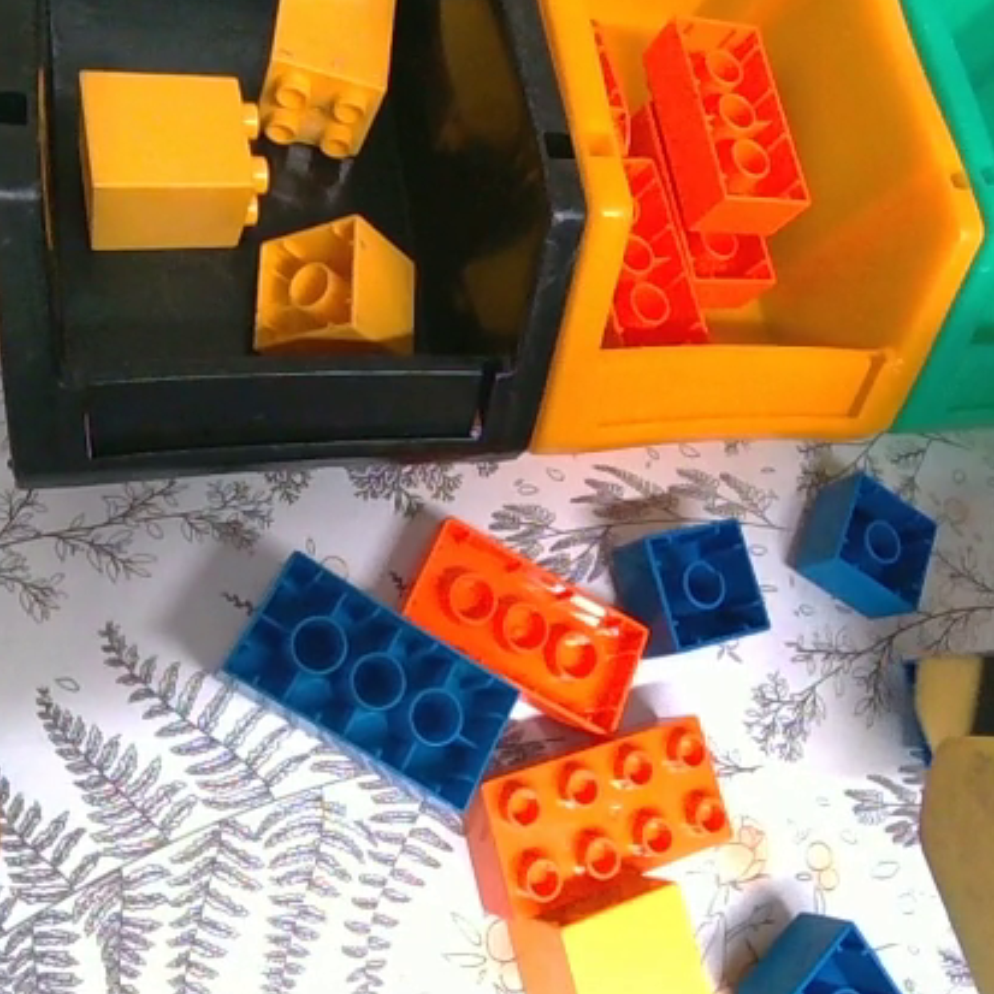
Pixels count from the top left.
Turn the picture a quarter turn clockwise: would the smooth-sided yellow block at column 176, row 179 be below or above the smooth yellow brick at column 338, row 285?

Above.

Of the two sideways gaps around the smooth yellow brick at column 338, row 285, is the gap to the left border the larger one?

No.

